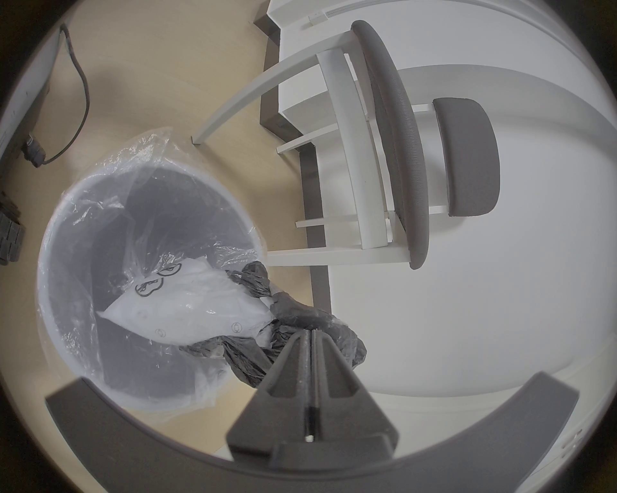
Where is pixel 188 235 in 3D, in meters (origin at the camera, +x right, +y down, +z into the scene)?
(-0.155, -0.015, 0.186)

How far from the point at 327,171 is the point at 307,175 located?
10.9 centimetres

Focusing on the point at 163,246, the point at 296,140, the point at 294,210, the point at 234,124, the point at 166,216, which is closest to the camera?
the point at 166,216

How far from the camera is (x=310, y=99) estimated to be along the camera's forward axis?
450mm

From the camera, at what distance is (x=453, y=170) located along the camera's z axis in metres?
0.377

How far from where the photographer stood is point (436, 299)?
0.544 m

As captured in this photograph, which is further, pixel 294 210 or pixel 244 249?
pixel 294 210

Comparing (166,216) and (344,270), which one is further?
(344,270)

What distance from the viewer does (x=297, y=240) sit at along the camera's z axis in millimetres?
730

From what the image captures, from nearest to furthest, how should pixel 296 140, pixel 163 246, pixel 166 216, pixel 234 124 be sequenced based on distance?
pixel 166 216, pixel 163 246, pixel 234 124, pixel 296 140

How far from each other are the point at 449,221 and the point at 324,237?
1.737 feet

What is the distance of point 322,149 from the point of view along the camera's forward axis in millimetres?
727

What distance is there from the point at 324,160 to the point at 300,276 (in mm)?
550

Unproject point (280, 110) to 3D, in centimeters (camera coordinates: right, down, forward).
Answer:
(-9.9, -49.5, 49.4)

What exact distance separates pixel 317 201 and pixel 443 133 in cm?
56.5

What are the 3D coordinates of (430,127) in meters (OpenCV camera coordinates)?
(0.503, -0.491, 0.489)

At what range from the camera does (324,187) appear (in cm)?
74.0

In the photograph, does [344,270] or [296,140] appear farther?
[344,270]

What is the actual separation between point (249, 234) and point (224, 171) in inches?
13.20

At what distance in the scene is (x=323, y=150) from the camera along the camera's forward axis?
2.385 feet

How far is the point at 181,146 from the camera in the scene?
29.9 centimetres

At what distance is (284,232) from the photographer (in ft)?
2.128

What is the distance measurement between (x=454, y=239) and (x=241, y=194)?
0.764 metres
